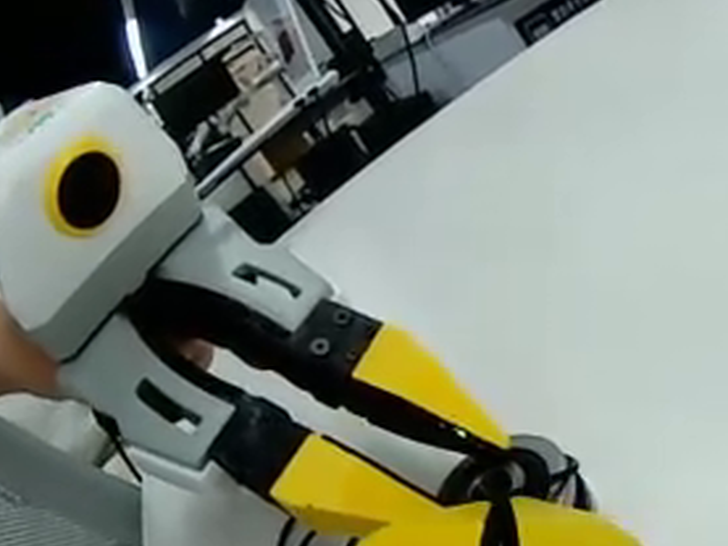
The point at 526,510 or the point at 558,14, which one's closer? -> the point at 526,510
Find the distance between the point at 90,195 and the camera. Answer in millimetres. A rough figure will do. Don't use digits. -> one hundred forty-seven millimetres
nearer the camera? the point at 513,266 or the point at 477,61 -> the point at 513,266
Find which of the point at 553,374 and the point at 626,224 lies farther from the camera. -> the point at 626,224
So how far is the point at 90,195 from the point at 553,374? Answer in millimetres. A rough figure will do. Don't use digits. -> one hundred sixty-three millimetres
